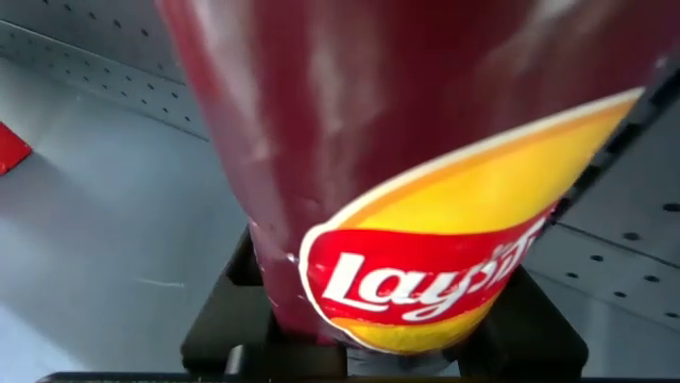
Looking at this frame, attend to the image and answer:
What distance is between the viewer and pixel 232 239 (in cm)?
25.5

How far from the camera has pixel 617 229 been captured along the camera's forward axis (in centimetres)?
14.6

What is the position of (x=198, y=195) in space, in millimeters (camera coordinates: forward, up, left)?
(282, -4, 113)

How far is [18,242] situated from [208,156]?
0.15m

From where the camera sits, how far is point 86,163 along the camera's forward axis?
0.30 meters

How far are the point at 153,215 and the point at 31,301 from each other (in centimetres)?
9.2

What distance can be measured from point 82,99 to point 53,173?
0.10 metres

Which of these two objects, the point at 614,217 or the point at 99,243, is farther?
the point at 99,243

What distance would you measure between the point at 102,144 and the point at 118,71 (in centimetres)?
6.8

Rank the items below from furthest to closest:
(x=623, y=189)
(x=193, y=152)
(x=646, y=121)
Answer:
(x=193, y=152), (x=623, y=189), (x=646, y=121)

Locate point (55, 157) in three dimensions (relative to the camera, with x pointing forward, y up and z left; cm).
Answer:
(31.0, 2.9, 25.3)

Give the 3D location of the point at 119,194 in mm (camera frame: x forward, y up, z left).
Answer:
(285, -3, 179)

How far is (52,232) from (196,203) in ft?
0.36

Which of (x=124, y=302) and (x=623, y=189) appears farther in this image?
(x=124, y=302)

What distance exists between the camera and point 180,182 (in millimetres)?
291

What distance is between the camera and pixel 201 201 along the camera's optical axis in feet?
0.91

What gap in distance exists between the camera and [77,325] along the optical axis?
224mm

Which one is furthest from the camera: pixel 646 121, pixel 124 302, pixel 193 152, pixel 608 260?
pixel 193 152

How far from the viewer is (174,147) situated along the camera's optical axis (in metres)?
0.31

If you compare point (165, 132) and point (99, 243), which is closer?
point (99, 243)

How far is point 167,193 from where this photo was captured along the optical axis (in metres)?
0.28

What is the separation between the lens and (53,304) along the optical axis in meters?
0.23
